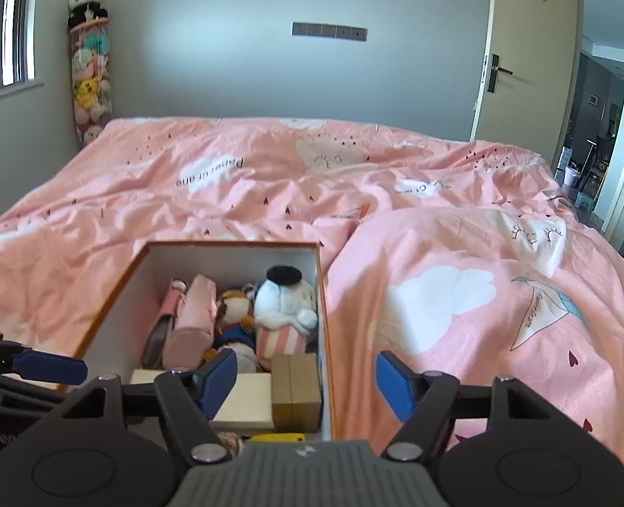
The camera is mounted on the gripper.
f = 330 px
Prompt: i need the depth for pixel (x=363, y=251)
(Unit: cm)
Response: approx. 45.2 centimetres

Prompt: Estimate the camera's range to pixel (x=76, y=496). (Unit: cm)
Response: approx. 3.3 centimetres

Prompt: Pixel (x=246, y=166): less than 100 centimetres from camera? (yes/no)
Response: yes

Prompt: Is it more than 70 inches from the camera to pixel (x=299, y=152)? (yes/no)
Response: no

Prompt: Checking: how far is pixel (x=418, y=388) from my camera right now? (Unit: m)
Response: approx. 0.090 metres

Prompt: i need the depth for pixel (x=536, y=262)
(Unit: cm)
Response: approx. 47.2 centimetres

